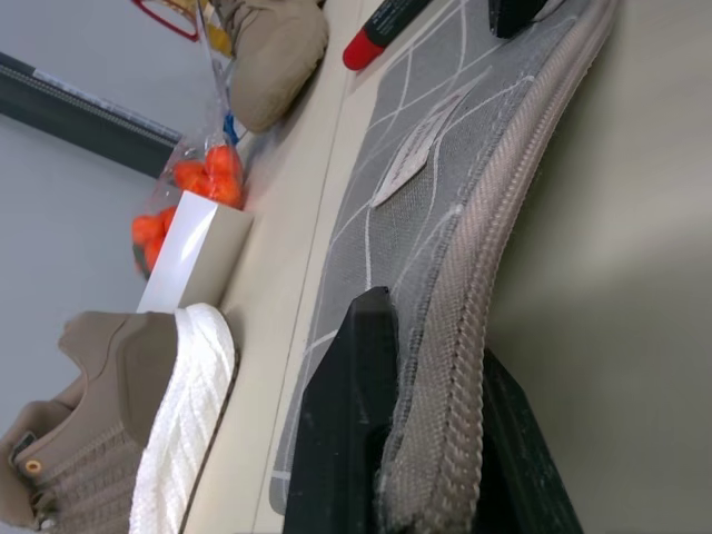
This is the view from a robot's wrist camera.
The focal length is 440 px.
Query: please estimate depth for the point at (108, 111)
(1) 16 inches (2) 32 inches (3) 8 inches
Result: (2) 32 inches
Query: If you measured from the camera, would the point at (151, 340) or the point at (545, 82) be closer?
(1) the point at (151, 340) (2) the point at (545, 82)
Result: (2) the point at (545, 82)
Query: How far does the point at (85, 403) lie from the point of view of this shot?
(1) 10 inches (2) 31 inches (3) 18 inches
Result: (1) 10 inches
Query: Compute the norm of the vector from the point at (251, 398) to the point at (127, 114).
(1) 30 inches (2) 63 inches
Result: (1) 30 inches
